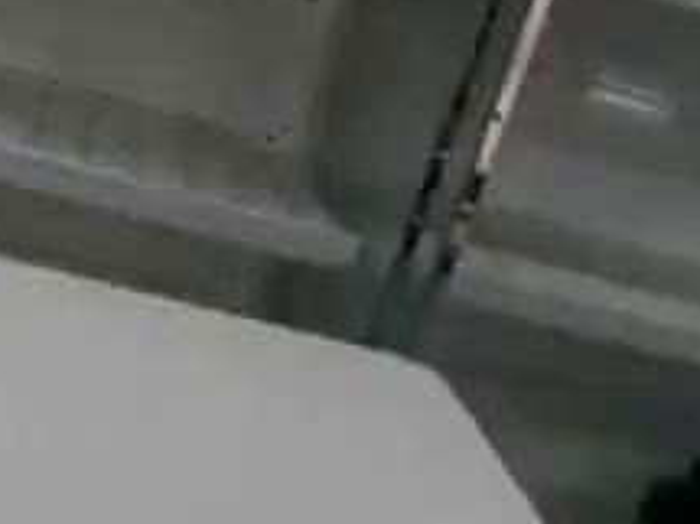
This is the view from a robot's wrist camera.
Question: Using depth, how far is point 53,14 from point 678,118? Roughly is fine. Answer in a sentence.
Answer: The distance of point 53,14 from point 678,118 is about 3 feet.

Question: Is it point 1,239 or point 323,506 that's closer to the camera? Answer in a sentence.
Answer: In this photo, of point 1,239 and point 323,506, the one closer to the camera is point 323,506.

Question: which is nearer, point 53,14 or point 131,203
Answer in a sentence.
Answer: In the depth comparison of point 53,14 and point 131,203, the closer one is point 131,203.

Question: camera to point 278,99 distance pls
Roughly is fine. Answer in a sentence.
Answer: Point 278,99 has a depth from the camera of 5 feet.

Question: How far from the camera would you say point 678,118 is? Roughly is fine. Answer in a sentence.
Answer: The z-distance from the camera to point 678,118 is 5 feet.

